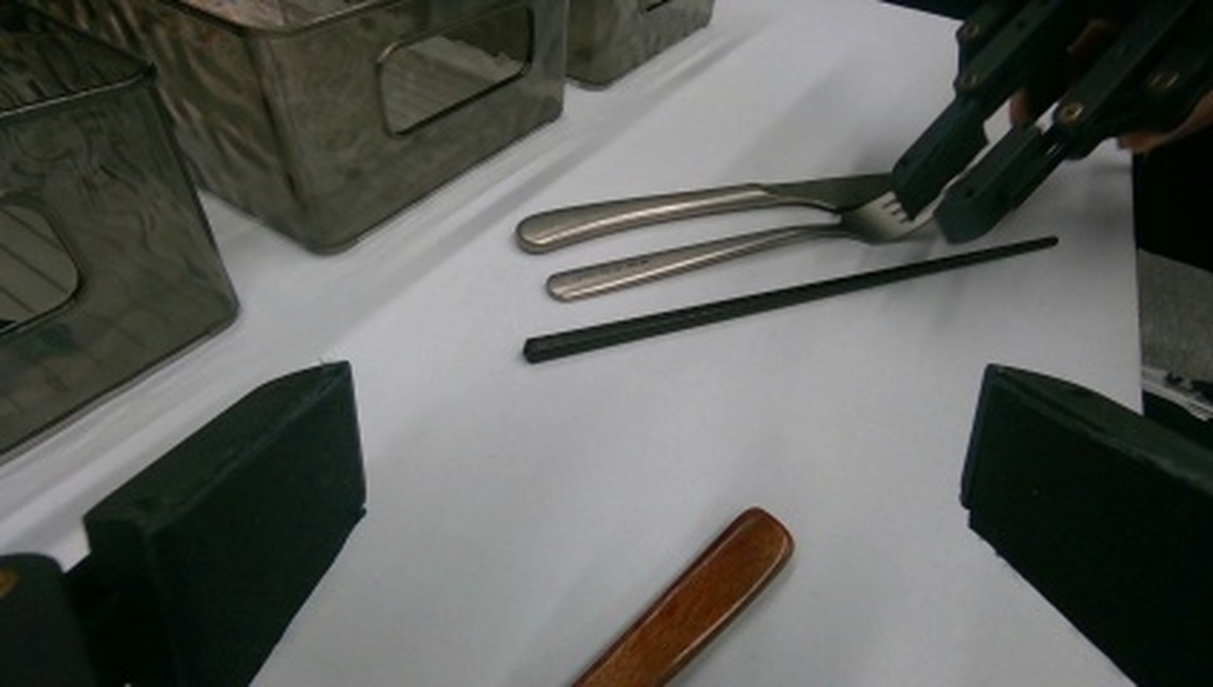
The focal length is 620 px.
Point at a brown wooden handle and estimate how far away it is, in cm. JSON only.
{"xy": [696, 599], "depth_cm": 14.3}
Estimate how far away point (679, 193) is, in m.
0.259
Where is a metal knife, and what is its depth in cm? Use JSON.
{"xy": [673, 213], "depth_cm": 25.3}
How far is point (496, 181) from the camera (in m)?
0.263
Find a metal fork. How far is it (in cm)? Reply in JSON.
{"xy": [688, 261], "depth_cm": 23.3}
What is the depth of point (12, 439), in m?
0.154
